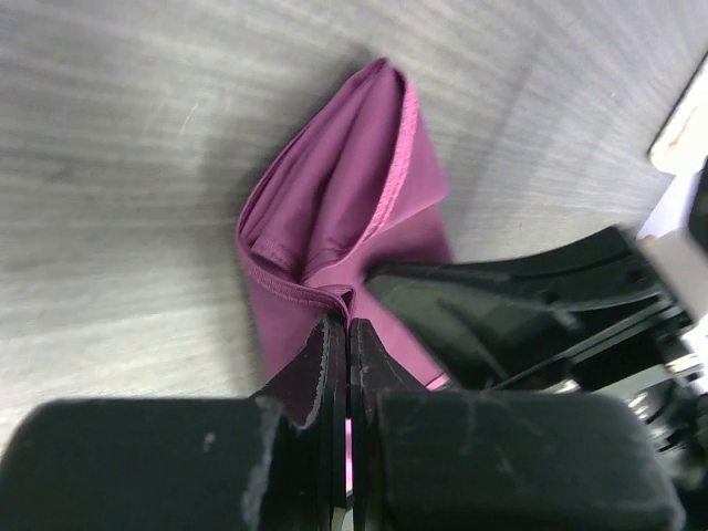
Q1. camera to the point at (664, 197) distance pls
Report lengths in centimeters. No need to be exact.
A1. about 66 cm

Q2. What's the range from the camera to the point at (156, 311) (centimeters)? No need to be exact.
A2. about 15 cm

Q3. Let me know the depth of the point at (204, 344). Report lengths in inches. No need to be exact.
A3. about 7 in

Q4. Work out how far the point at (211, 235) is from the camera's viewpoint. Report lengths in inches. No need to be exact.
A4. about 6 in

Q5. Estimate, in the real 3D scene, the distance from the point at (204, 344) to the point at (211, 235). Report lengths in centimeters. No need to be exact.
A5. about 5 cm

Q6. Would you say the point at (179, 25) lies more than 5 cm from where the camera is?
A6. yes

